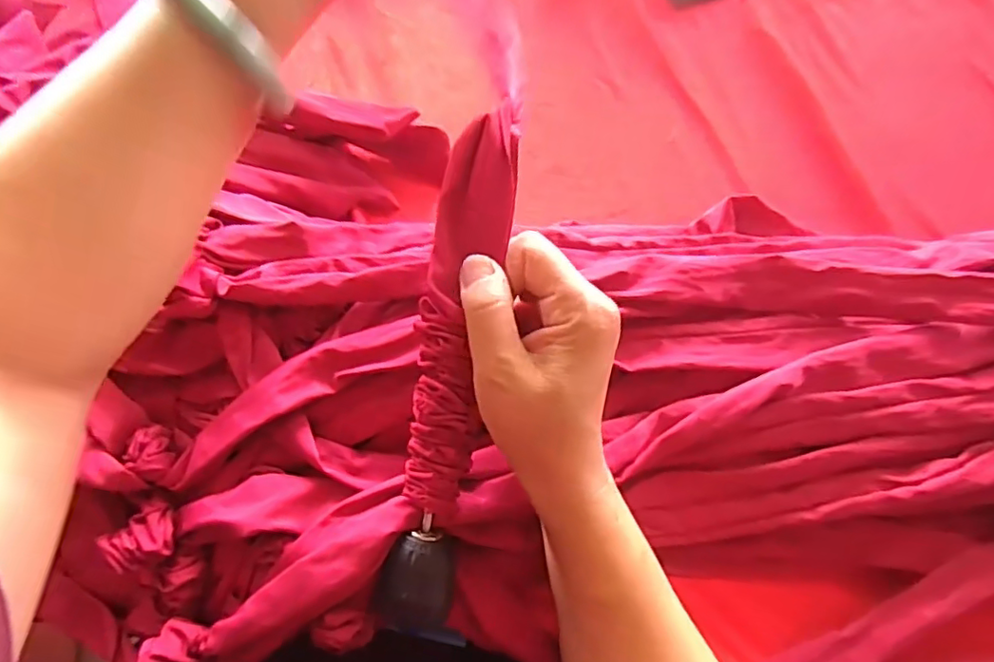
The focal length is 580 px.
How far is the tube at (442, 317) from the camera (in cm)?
28.2
